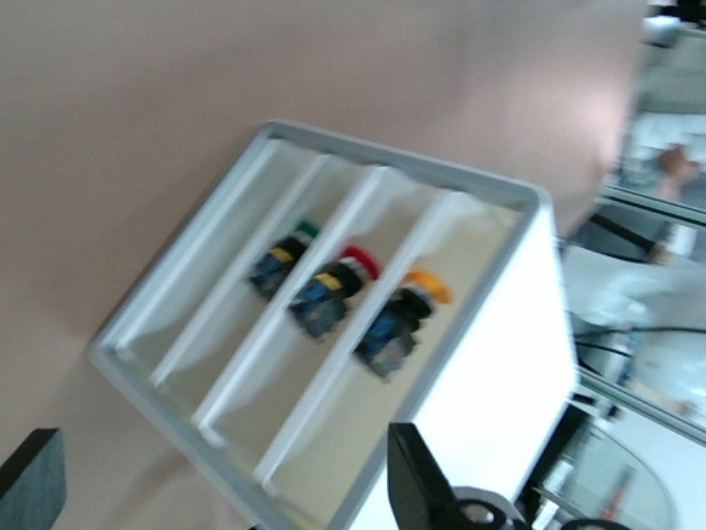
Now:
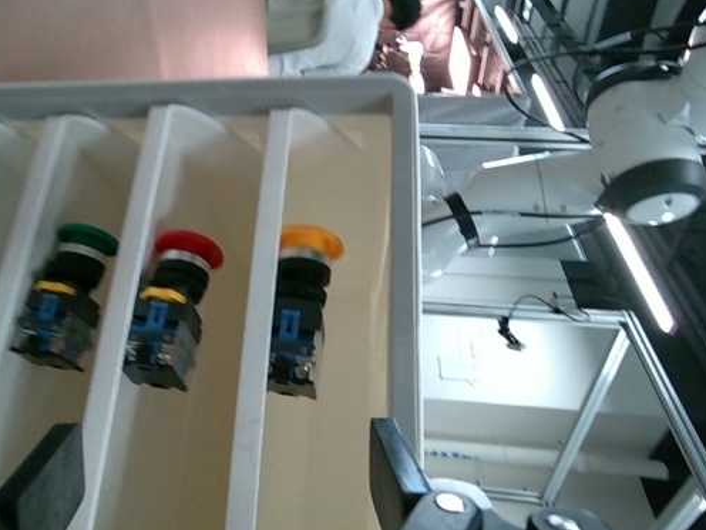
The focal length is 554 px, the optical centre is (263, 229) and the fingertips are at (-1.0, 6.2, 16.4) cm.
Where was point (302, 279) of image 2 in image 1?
[408, 305]
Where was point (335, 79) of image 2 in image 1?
[497, 180]
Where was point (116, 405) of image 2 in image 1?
[275, 330]
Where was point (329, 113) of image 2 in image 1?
[489, 202]
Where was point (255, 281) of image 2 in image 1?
[373, 292]
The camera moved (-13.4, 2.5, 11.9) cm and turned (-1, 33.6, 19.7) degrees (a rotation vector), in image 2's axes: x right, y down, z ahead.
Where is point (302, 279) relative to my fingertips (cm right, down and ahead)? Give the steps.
Same point in image 1: (408, 305)
Lens distortion: small
Corrected for the turn = (408, 305) rotated by (1, -33.6, -19.7) degrees = (96, 299)
Parallax in x = 96 − 302 = -206 px
Pixels from centre = 96 − 263 = -167 px
Depth = (focal length × move right − pixels from centre × move ahead) / parallax = (554 × (-13.4) − (-167) × 11.9) / (-206) = (-7423.6 − (-1987.3)) / (-206) = -5436.3 / (-206) = 26.4 cm
Right of the camera = (x − centre x) × depth / focal length = (302 − 263) × 26.4 / 554 = 1.9 cm
Down from the camera = (y − centre y) × depth / focal length = (279 − 229) × 26.4 / 554 = 2.4 cm
From the fingertips = (right, down, depth) − fingertips = (1.9, 2.4, 26.4) − (-1.0, 6.2, 16.4) = (2.9, -3.8, 10.0) cm
Is that point where the fingertips would close? no
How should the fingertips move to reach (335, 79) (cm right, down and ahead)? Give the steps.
Same point in image 1: (497, 180)
Lens distortion: small
Corrected for the turn = (497, 180) rotated by (1, -33.6, -19.7) degrees = (134, 156)
Parallax in x = 134 − 335 = -201 px
Pixels from centre = 134 − 263 = -129 px
Depth = (focal length × move right − pixels from centre × move ahead) / parallax = (554 × (-13.4) − (-129) × 11.9) / (-201) = (-7423.6 − (-1535.1)) / (-201) = -5888.5 / (-201) = 29.3 cm
Right of the camera = (x − centre x) × depth / focal length = (335 − 263) × 29.3 / 554 = 3.8 cm
Down from the camera = (y − centre y) × depth / focal length = (79 − 229) × 29.3 / 554 = -7.9 cm
From the fingertips = (right, down, depth) − fingertips = (3.8, -7.9, 29.3) − (-1.0, 6.2, 16.4) = (4.8, -14.1, 12.9) cm
Is that point where the fingertips would close? no
